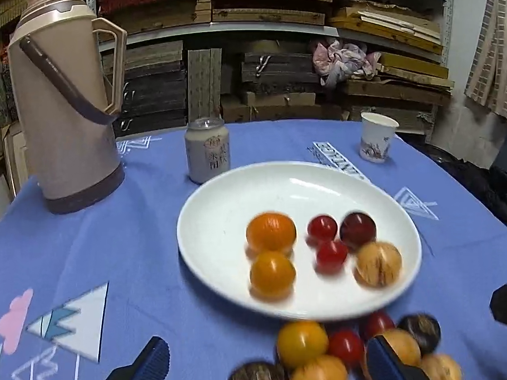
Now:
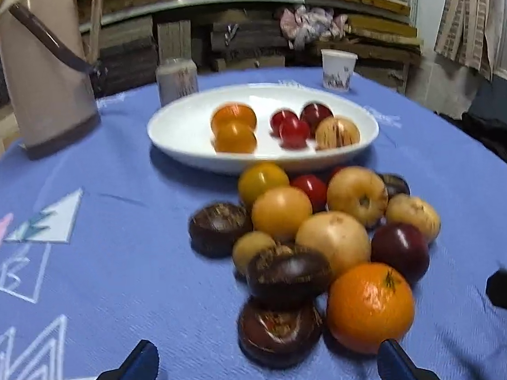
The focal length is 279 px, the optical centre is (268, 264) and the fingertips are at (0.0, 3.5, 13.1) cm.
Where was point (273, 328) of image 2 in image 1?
out of view
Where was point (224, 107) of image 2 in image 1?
[262, 216]
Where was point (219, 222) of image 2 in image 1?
out of view
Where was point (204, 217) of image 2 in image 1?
out of view
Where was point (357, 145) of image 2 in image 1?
[399, 286]
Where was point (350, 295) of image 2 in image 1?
out of view
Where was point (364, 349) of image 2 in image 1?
out of view
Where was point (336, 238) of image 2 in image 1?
out of view
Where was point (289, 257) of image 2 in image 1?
out of view
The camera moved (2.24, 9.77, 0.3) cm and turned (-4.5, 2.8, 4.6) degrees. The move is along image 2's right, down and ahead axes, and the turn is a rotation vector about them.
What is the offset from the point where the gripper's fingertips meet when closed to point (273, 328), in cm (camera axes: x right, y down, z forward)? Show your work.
In image 1: out of view, so can't triangulate
Depth by eye ≈ 12.6 cm
Right of the camera = (x − centre x) × depth / focal length = (273 − 268) × 12.6 / 279 = 0.2 cm
Down from the camera = (y − centre y) × depth / focal length = (328 − 264) × 12.6 / 279 = 2.9 cm
From the fingertips = (right, down, depth) − fingertips = (0.2, 2.9, 12.6) − (0.0, 3.5, 13.1) = (0.2, -0.6, -0.5) cm
Would the fingertips close on that exact spot? yes
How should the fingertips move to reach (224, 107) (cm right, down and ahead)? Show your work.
In image 1: (262, 216)
Lens distortion: too large to triangulate
Depth by eye ≈ 24.7 cm
Right of the camera ≈ -4.4 cm
Down from the camera ≈ -15.8 cm
From the fingertips = (right, down, depth) − fingertips = (-4.4, -15.8, 24.7) − (0.0, 3.5, 13.1) = (-4.4, -19.3, 11.6) cm
Would the fingertips close on that exact spot? no
